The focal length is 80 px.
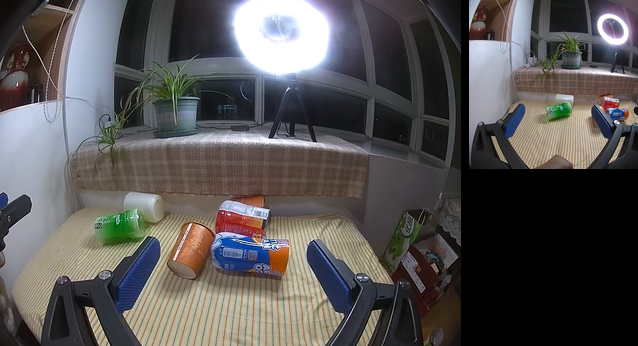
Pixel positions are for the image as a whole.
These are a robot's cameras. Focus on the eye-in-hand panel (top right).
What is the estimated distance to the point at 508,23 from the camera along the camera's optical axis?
32.4 centimetres

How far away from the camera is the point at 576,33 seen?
3.159 feet

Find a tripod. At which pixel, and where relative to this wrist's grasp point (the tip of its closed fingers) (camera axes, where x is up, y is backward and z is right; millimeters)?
(612, 29), offset (435, -228, 429)

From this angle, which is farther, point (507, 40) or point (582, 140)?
point (507, 40)

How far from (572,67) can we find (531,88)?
29.2cm

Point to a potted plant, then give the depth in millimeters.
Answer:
[571, 58], 489 millimeters

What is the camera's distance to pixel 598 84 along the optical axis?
41.7cm

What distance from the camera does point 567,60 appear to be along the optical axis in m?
0.504

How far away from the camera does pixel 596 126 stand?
27.4cm

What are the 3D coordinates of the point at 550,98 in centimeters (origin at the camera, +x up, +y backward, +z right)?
(-8.8, -49.4, -1.9)

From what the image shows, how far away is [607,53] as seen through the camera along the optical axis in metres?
1.009

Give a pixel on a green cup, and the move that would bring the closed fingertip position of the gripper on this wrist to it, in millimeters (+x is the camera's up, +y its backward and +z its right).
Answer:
[559, 111], offset (-87, -206, 19)

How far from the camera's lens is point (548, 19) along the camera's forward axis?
0.928 metres

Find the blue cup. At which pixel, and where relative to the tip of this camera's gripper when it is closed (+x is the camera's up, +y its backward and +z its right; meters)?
(617, 114), offset (-0.107, -0.123, 0.281)

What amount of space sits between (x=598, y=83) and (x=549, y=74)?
29.5cm

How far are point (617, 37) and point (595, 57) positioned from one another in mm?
723

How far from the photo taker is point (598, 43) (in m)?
0.973

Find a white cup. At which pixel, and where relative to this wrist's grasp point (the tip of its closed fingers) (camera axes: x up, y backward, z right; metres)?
(564,99), offset (-0.048, -0.280, 0.051)

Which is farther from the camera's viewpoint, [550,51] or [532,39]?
[550,51]

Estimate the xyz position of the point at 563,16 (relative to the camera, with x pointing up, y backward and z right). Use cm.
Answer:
(105.3, -90.6, 14.4)

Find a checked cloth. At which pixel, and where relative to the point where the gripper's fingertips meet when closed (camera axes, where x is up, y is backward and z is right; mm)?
(576, 80), offset (52, -302, 123)

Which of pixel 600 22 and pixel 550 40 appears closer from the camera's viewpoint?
pixel 600 22

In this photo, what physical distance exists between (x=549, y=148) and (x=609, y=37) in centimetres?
71.3
